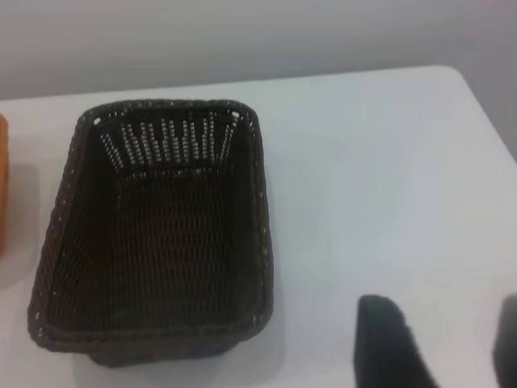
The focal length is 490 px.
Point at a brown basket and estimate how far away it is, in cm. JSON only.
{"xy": [155, 270], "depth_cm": 52.3}
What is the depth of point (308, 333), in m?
0.489
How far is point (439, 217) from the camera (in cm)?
58.0
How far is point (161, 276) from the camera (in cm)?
51.8
